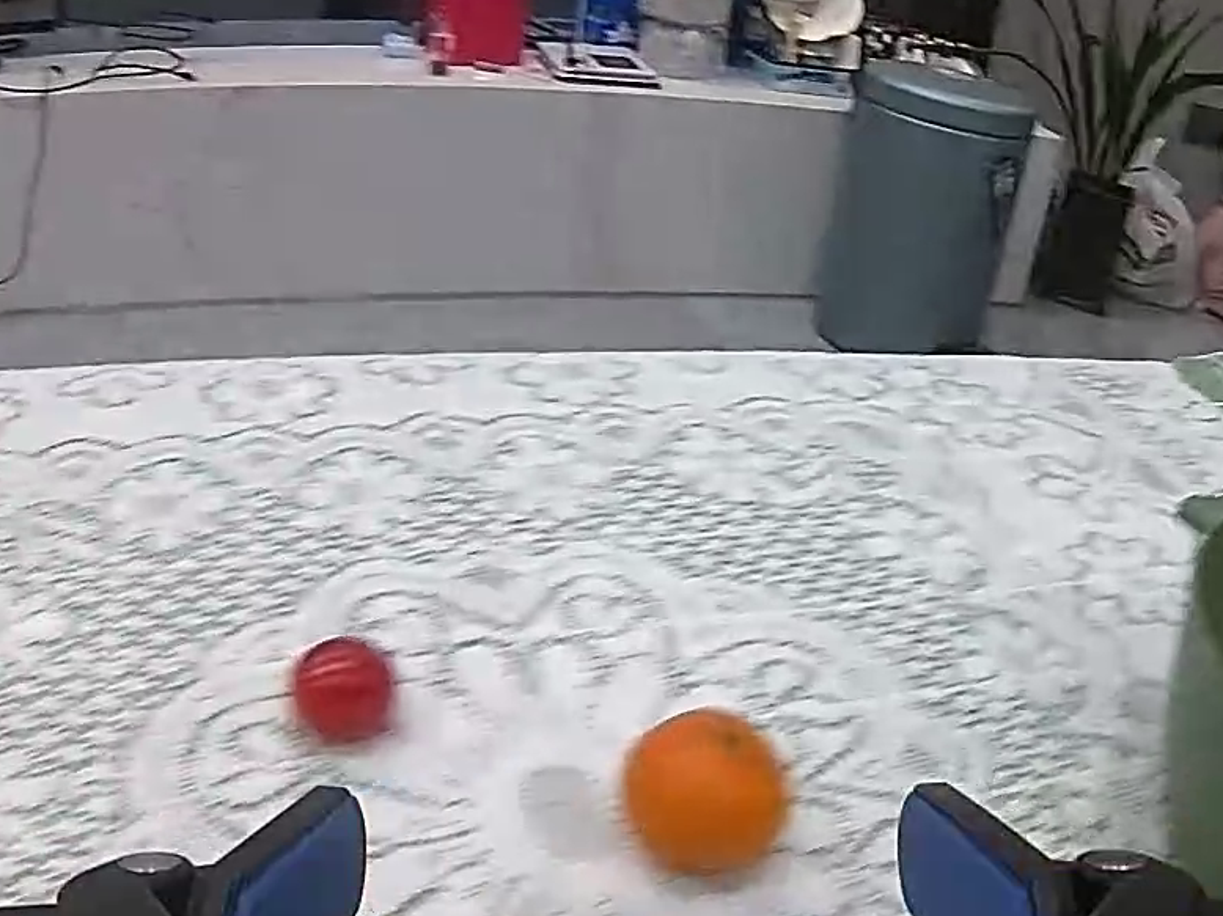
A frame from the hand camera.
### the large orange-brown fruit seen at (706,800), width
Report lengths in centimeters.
4.2 cm.

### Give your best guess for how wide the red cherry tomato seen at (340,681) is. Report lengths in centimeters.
2.9 cm.

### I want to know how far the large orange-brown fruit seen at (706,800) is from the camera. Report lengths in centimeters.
29.5 cm.

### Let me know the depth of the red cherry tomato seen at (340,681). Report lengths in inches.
12.6 in.

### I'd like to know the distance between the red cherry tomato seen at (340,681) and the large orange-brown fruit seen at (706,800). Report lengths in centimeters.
10.7 cm.

